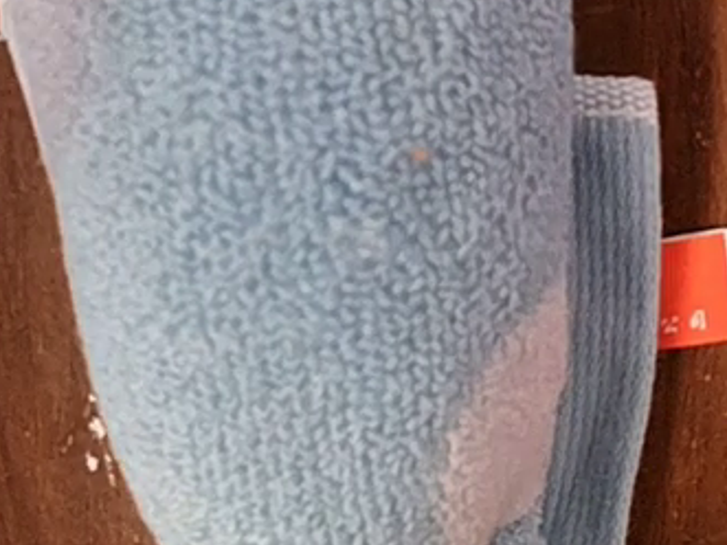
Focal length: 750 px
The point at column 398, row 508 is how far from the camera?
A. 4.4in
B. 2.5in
B.
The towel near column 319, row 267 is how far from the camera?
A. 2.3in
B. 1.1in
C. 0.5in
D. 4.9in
A.
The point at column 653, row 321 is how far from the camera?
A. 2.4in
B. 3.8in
B.
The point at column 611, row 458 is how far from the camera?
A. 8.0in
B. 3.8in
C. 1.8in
B.
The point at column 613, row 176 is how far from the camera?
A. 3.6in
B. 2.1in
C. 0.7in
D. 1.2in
A.
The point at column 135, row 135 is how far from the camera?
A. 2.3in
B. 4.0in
A.
